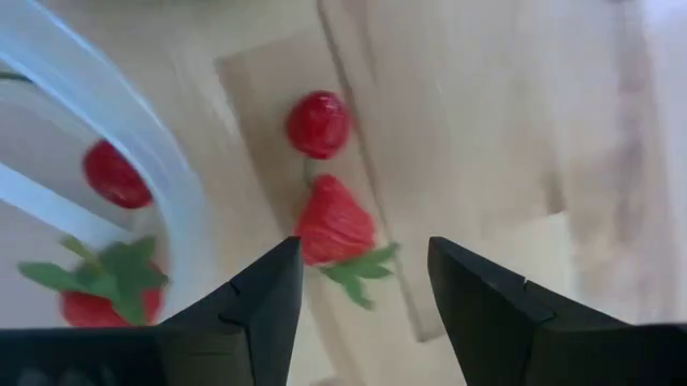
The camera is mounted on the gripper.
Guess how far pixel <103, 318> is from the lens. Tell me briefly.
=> Its depth is about 13.3 cm.
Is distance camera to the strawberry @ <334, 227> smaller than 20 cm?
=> Yes
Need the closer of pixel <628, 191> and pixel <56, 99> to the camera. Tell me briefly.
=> The nearer one is pixel <56, 99>.
